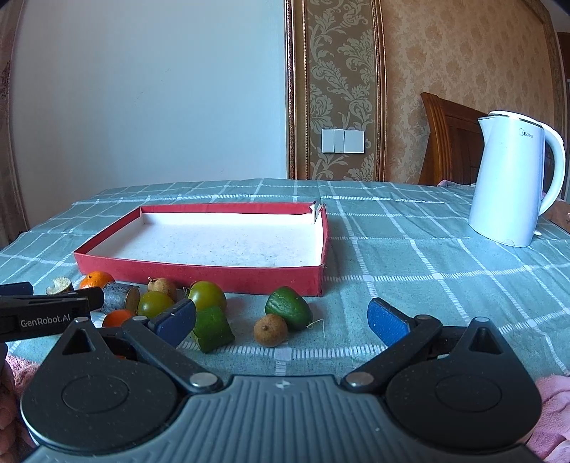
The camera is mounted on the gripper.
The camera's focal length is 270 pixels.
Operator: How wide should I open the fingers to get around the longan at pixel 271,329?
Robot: 2.7 centimeters
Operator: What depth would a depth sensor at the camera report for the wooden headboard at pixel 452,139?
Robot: 96.5 centimeters
